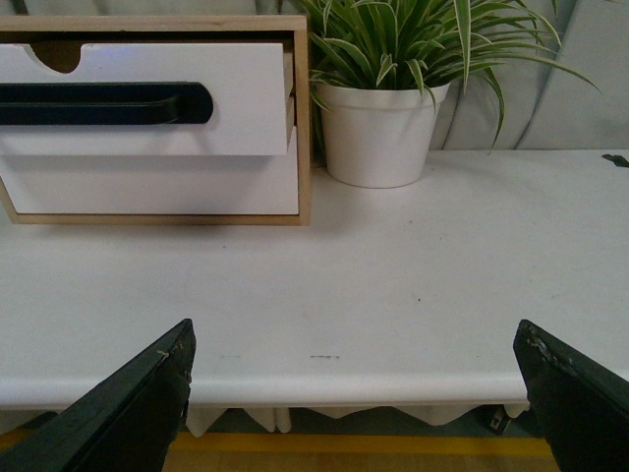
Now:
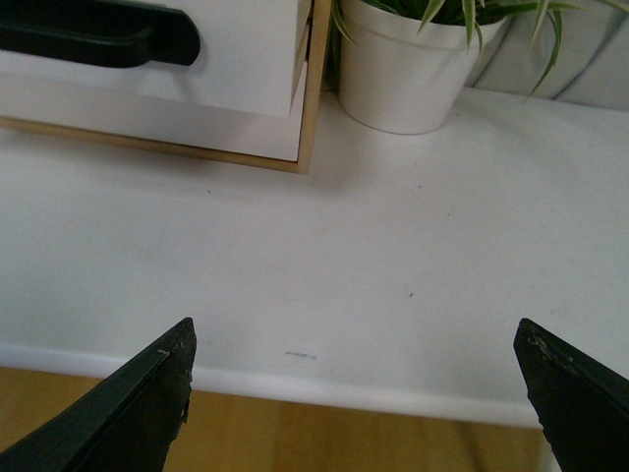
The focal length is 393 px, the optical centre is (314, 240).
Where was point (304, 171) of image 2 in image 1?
[305, 222]
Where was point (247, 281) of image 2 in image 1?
[267, 307]
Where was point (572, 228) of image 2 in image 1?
[556, 236]
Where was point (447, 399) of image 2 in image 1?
[471, 378]
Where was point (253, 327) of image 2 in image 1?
[277, 341]
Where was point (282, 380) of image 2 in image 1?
[310, 378]
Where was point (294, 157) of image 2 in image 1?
[295, 211]
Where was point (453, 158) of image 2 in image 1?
[436, 200]
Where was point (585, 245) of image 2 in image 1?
[572, 247]
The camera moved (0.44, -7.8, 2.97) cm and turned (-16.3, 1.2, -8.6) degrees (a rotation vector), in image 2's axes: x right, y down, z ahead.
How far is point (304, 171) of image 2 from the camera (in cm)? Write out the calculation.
Match in image 1: (305, 222)
Lens distortion: small
Without the rotation = (305, 222) rotated by (16.3, -1.2, 8.6) degrees = (308, 104)
Shift in y = 104 - 171 = -67 px
Pixels from centre = 104 - 240 = -136 px
Depth = (focal length * move down - pixels from centre * move ahead) / shift = (393 * (-7.8) - (-136) * 2.97) / (-67) = (-3065.4 - (-403.92)) / (-67) = -2661.48 / (-67) = 39.7 cm
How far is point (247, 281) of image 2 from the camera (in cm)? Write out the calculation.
Match in image 1: (267, 307)
Lens distortion: small
Without the rotation = (267, 307) rotated by (16.3, -1.2, 8.6) degrees = (258, 186)
Shift in y = 186 - 281 = -95 px
Pixels from centre = 186 - 240 = -54 px
Depth = (focal length * move down - pixels from centre * move ahead) / shift = (393 * (-7.8) - (-54) * 2.97) / (-95) = (-3065.4 - (-160.38)) / (-95) = -2905.02 / (-95) = 30.6 cm
